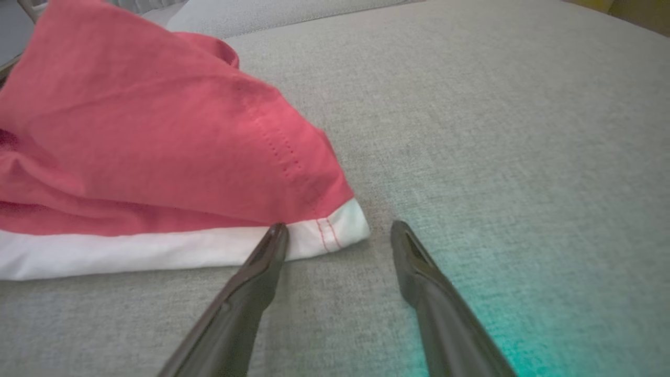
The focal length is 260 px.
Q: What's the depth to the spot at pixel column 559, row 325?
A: ~7.4 centimeters
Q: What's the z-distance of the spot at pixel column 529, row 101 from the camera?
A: ~13.3 centimeters
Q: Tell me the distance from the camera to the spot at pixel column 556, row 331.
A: ~7.4 centimeters
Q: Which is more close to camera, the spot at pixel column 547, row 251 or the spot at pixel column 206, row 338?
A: the spot at pixel column 206, row 338
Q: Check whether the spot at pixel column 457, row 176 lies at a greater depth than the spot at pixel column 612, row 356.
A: yes
